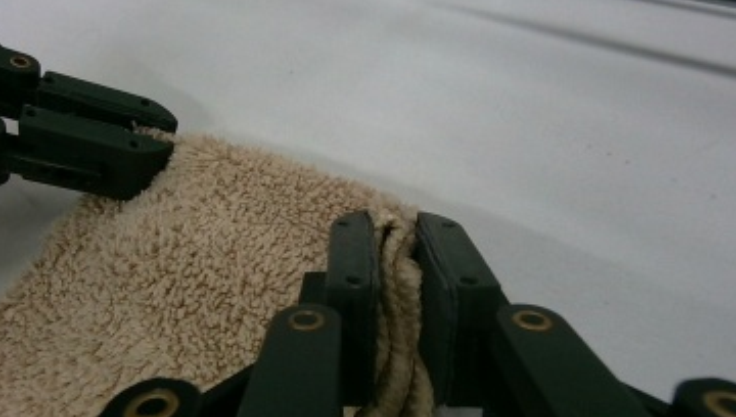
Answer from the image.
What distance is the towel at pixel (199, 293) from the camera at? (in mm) 98
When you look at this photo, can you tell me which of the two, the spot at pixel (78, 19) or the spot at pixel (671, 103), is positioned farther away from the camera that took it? spot at pixel (78, 19)
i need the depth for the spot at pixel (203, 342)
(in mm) 92
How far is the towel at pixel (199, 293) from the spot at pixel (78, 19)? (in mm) 205
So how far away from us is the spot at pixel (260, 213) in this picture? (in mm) 109
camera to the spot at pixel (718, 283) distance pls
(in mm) 97
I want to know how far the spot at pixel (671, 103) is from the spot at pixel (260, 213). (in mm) 111
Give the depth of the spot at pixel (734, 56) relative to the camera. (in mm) 121
